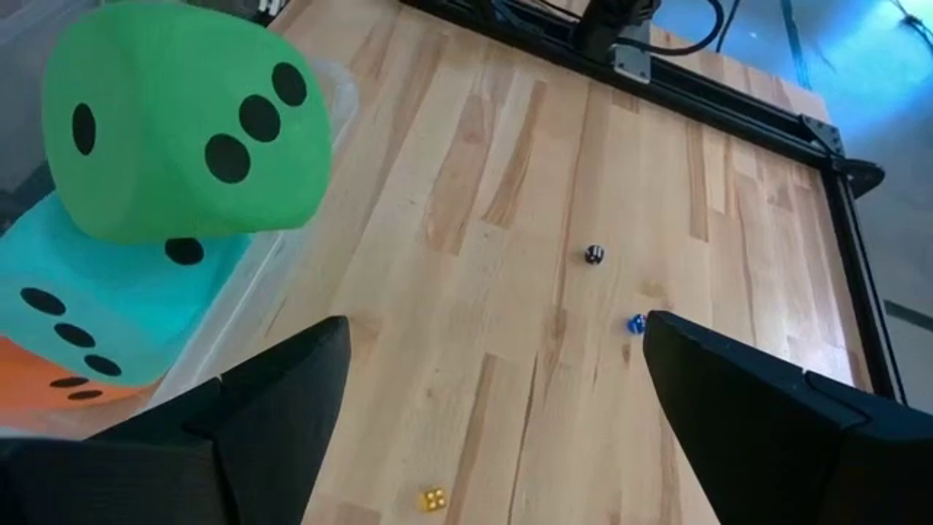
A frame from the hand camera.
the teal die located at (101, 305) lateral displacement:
left: 0.151 meters
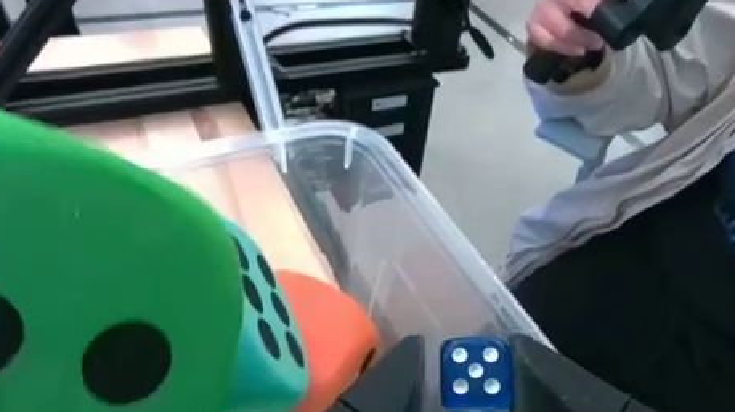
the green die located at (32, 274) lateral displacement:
left: 0.079 meters
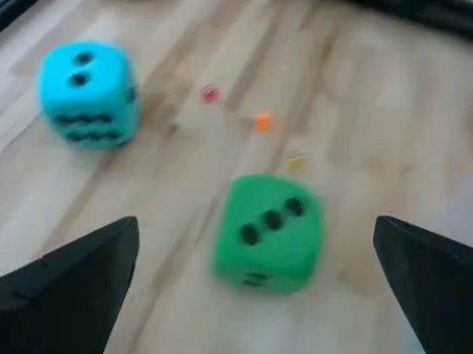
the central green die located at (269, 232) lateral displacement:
right: 0.019 meters
